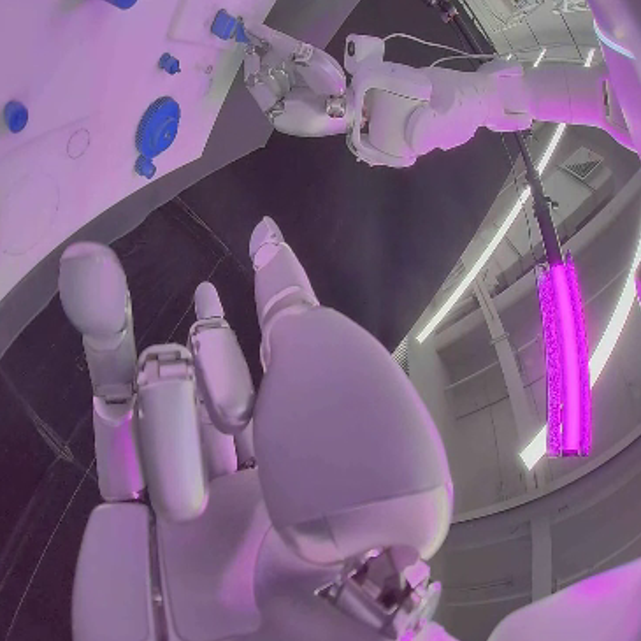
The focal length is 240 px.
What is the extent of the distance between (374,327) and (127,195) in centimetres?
125.0

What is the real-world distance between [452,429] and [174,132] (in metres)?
3.248

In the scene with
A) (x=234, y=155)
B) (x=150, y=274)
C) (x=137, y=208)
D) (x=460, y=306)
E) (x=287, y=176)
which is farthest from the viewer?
(x=460, y=306)

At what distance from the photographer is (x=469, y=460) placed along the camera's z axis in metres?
2.273

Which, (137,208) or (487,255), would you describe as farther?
(487,255)

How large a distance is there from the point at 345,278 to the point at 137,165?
103.9 cm

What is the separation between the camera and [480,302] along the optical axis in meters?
2.496

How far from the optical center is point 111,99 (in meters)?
0.109

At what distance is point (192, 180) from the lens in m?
0.384

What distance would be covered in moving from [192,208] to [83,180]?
0.897m

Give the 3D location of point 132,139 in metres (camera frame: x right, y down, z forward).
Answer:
(-0.187, -0.155, 0.166)

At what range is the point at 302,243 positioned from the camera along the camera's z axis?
1071 mm

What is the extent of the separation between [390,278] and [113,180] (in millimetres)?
1202

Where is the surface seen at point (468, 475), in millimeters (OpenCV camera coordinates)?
(1687, 1329, 2183)

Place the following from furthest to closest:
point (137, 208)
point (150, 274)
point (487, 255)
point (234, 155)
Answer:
point (487, 255)
point (150, 274)
point (234, 155)
point (137, 208)

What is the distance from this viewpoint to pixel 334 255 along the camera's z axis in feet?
3.681

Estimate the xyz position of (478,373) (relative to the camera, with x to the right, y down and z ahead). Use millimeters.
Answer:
(1907, 482, 2514)

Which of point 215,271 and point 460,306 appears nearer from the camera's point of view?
point 215,271

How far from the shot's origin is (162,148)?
7.88 inches

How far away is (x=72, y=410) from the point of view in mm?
397

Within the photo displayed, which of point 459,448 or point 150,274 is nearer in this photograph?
point 150,274

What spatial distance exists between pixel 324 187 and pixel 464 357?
258.3 cm

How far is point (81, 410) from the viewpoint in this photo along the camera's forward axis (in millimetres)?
419
